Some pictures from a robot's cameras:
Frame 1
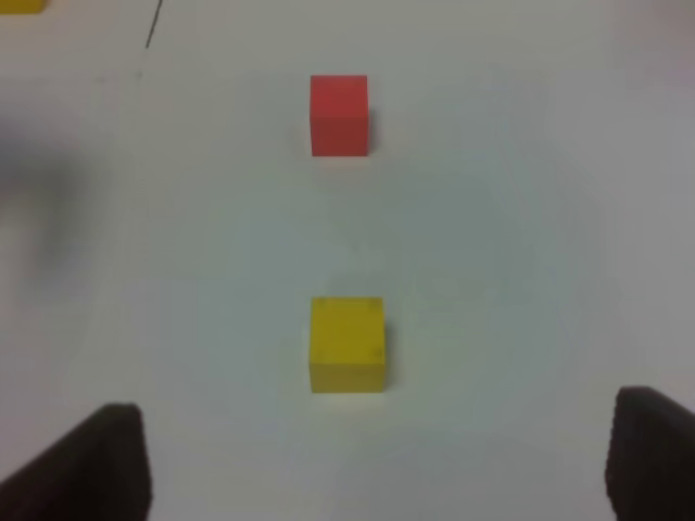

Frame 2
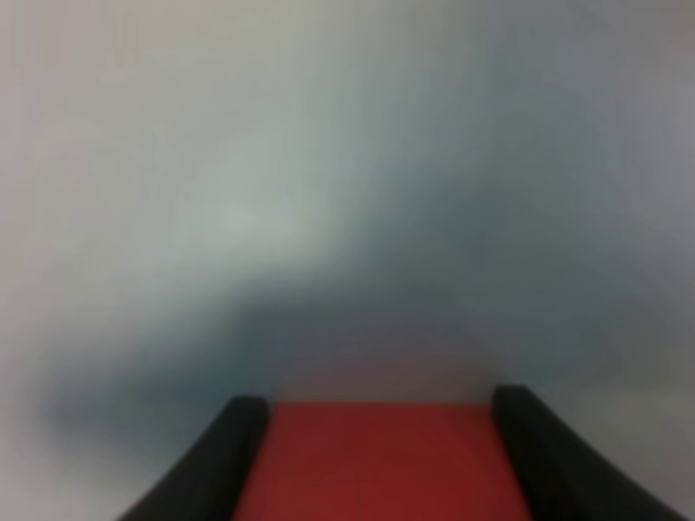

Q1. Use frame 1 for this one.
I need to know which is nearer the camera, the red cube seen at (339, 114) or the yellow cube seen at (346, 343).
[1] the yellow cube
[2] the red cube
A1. 1

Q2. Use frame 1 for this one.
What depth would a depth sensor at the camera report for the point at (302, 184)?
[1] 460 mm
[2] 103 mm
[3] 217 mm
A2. 1

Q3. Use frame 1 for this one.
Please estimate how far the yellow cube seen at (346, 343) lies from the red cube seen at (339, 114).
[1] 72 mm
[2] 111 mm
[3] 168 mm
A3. 3

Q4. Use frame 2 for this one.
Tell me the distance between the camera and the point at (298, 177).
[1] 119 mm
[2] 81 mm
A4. 1

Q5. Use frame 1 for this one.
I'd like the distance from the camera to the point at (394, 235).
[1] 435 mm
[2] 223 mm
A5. 1

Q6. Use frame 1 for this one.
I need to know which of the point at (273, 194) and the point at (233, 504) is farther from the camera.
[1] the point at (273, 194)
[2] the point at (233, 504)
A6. 1

